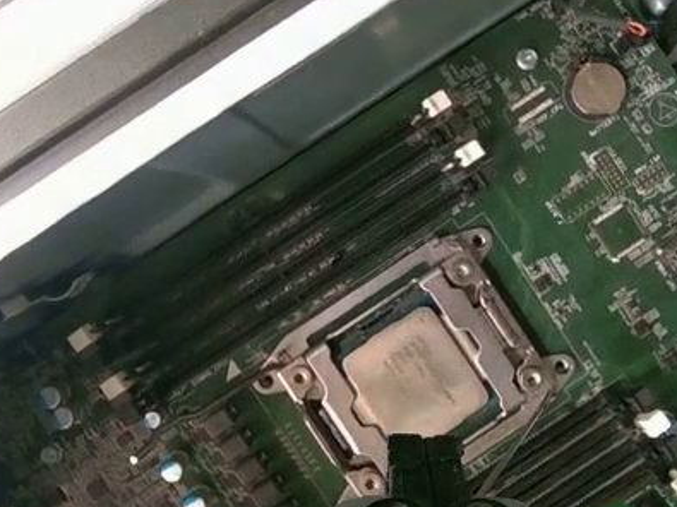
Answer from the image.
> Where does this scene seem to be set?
Inside an open computer case
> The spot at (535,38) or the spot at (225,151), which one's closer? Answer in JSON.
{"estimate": "spot at (225,151)"}
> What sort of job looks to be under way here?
Assembling or disassembling a computer
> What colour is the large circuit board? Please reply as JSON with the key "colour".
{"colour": "green"}
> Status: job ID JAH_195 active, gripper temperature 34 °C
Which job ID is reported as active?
The active job ID is JAH_195.
